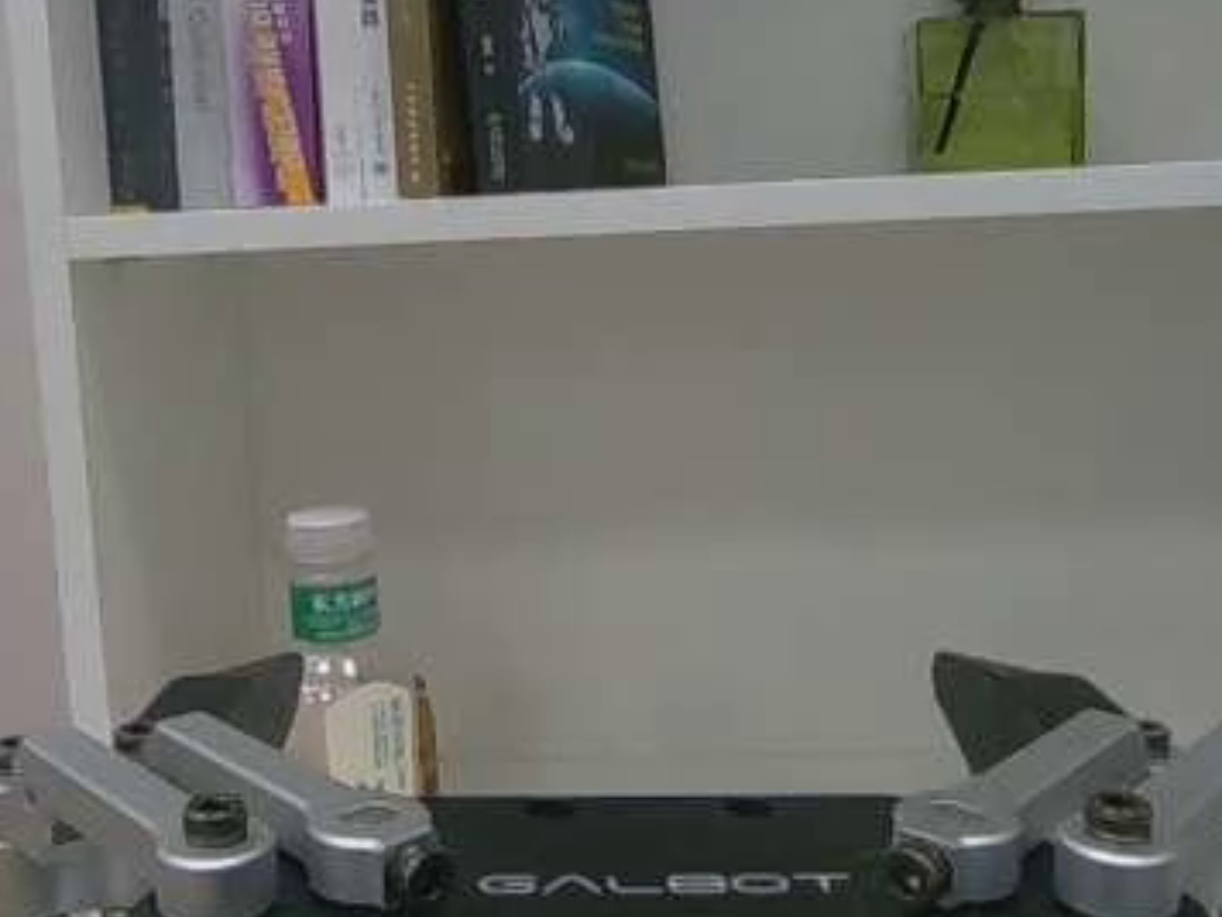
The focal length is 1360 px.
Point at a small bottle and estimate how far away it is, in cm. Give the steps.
Pixel: (1021, 91)
Edge pixels: (914, 66), (1082, 66)
Apparent size = 1082 - 914 = 168 px
True size ≈ 9.1 cm
Depth = focal length · true size / apparent size = 1360 · 9.1 / 168 = 73.7 cm
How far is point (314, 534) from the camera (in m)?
0.541
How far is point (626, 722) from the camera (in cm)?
84.1
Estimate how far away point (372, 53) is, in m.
0.613
